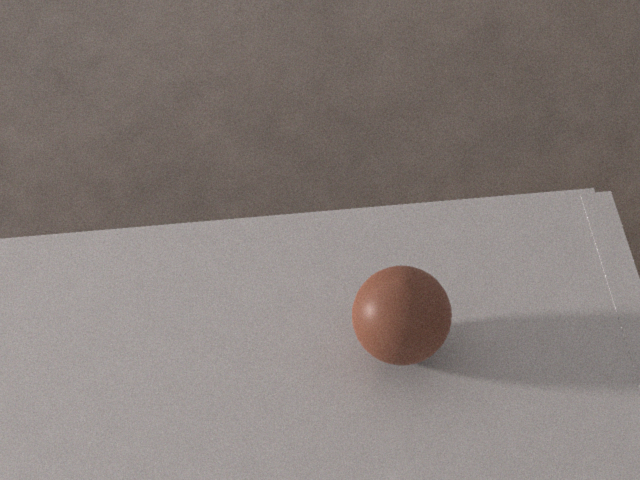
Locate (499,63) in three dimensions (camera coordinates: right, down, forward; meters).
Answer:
(0.144, -0.142, 1.322)

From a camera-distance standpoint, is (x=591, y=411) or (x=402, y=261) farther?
(x=402, y=261)

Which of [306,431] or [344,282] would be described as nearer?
[306,431]

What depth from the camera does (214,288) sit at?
746 millimetres

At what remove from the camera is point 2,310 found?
0.738 m

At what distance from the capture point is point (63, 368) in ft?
2.344

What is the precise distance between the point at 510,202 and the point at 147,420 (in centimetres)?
20.8

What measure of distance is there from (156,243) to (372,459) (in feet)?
0.520

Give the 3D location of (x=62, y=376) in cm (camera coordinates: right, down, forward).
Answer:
(-11.1, 5.9, 71.1)

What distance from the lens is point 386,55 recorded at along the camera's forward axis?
4.174ft

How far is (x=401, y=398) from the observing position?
700 mm

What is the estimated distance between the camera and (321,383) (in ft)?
2.318

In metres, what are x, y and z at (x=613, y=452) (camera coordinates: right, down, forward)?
(0.121, 0.088, 0.679)

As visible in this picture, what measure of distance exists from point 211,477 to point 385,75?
0.661 meters

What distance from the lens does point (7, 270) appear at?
75.5 centimetres

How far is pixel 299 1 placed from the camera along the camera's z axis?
1.205 m

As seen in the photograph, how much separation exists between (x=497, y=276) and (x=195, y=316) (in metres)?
0.138

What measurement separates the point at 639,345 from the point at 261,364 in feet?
0.542

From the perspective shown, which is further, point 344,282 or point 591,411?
point 344,282

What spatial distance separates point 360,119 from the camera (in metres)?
1.310

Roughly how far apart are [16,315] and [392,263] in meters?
0.172
